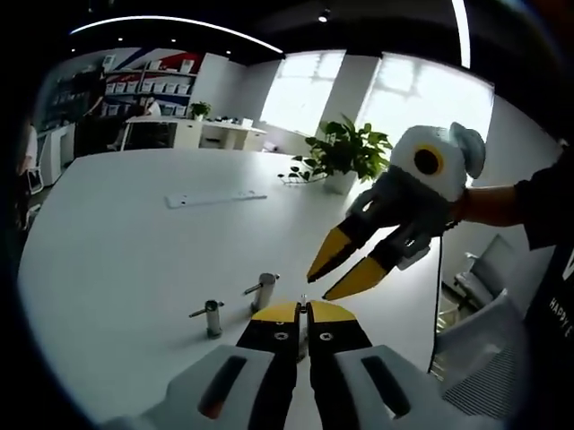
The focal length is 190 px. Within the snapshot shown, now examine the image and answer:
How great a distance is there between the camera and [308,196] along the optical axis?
0.700m

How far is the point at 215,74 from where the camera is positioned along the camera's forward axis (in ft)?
12.470

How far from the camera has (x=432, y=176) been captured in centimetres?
12.5

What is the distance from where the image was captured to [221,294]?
0.774 ft

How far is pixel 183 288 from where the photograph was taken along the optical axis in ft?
0.707

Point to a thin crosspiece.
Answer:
[255, 289]

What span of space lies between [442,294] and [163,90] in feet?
22.033

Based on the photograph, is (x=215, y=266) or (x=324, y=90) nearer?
(x=215, y=266)

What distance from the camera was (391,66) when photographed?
6.379 ft

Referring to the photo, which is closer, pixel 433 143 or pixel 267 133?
pixel 433 143

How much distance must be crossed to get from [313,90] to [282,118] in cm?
92.0

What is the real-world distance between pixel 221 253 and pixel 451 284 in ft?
8.808

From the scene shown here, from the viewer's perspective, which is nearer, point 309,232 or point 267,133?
point 309,232

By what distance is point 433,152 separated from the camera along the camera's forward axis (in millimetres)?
115

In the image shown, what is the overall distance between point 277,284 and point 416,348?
10.75 inches

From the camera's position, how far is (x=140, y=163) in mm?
501

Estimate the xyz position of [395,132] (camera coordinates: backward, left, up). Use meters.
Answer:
(-2.189, -1.317, 1.186)

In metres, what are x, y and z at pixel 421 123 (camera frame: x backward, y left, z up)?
(-1.908, -1.612, 1.261)
